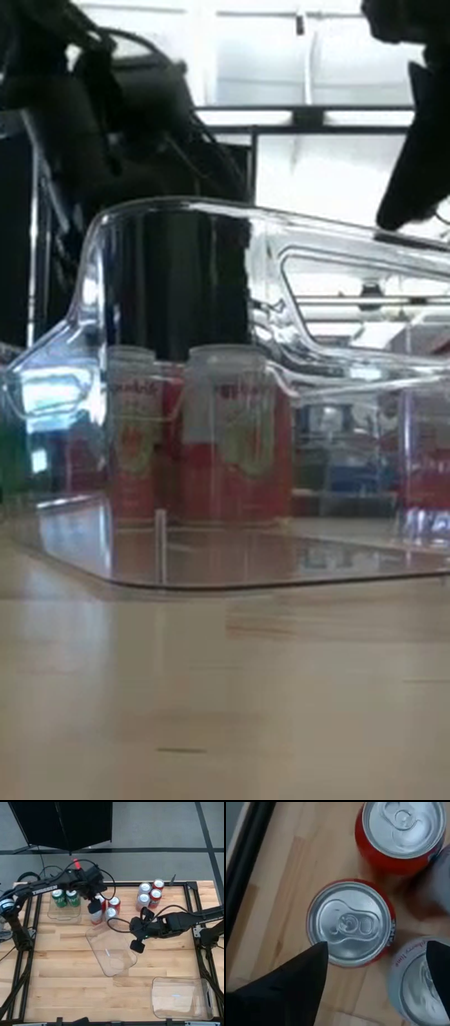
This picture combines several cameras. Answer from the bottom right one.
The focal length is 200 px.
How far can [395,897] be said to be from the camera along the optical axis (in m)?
0.242

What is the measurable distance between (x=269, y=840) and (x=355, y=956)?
0.209 metres

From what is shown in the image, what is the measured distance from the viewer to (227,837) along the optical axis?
1.214m

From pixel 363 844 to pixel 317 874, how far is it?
0.420 feet

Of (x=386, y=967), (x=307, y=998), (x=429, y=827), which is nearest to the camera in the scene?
(x=307, y=998)

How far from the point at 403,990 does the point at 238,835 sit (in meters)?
0.252

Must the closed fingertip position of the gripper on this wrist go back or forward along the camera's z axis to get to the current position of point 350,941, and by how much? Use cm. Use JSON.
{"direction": "forward", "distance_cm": 1.9}

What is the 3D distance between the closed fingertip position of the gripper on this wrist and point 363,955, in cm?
2.0

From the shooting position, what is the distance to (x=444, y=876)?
126 mm

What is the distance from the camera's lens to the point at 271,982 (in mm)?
65

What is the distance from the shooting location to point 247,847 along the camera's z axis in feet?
0.832

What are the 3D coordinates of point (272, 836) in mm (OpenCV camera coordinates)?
(-83, -99, 266)

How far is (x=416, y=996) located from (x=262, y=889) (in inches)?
8.69

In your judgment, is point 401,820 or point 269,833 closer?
point 401,820

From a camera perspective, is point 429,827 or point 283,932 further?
point 283,932

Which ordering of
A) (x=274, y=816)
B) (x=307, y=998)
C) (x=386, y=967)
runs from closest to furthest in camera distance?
(x=307, y=998) → (x=386, y=967) → (x=274, y=816)

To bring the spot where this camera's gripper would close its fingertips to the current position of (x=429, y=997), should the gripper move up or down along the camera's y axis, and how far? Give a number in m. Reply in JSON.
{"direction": "down", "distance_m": 0.032}

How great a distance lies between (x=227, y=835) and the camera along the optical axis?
1.214 meters

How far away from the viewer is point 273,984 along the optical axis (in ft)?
0.210

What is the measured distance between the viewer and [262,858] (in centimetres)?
26.7

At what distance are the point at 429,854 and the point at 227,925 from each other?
0.793 feet

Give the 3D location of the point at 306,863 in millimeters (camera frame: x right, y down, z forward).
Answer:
(-39, -64, 259)

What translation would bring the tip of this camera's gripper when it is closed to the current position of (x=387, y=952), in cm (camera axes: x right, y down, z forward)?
(4.0, 2.7, 13.4)

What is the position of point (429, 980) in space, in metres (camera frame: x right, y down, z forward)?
(0.057, 0.041, 0.119)

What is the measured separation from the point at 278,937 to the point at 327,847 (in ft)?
0.420

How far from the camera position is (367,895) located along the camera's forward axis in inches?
4.97

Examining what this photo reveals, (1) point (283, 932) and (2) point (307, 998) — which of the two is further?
(1) point (283, 932)
